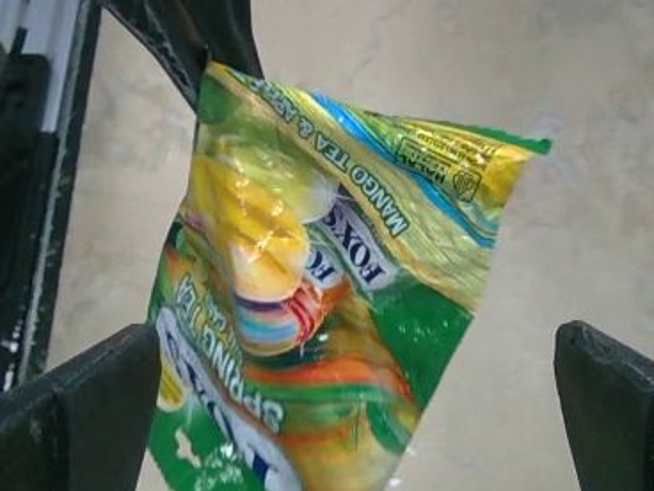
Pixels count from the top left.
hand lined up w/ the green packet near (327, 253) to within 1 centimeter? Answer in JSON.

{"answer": false}

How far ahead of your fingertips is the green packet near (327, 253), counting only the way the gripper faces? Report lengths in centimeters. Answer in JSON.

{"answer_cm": 3.9}

